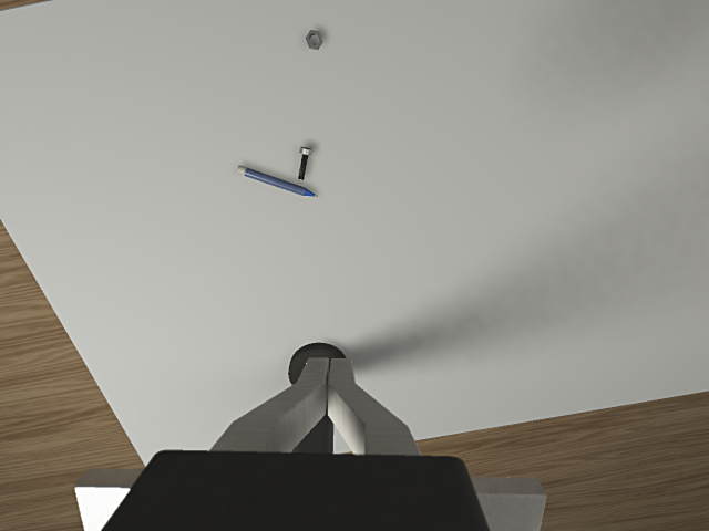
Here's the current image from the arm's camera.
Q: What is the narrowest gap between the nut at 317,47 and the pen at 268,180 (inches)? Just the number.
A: 6
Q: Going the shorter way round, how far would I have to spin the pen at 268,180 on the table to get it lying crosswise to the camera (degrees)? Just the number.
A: 20
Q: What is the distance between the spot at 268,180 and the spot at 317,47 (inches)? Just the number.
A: 6
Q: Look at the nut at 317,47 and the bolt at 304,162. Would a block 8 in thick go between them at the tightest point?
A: No.
